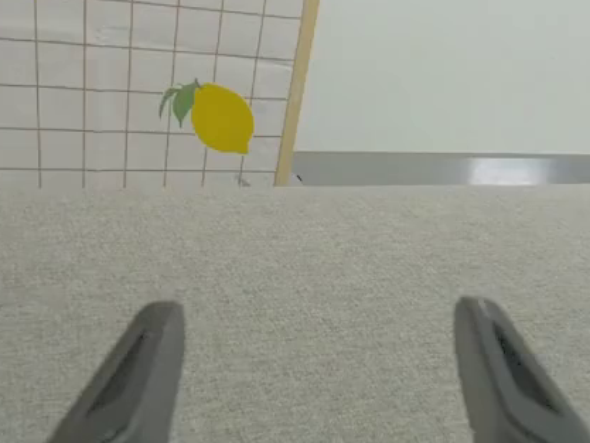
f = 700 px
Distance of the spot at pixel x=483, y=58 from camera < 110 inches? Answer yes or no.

Yes.

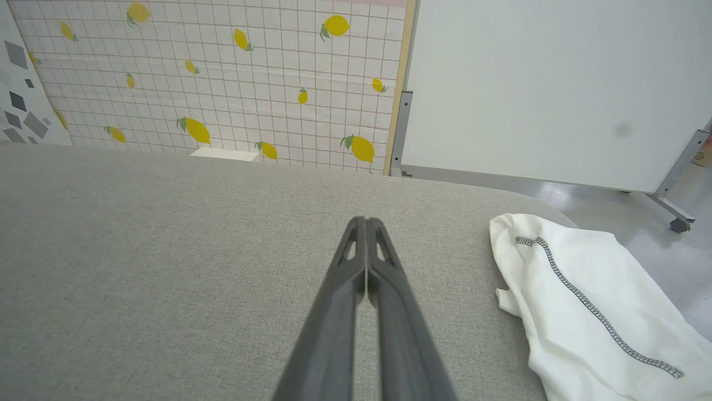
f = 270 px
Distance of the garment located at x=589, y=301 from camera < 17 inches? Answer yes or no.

Yes.

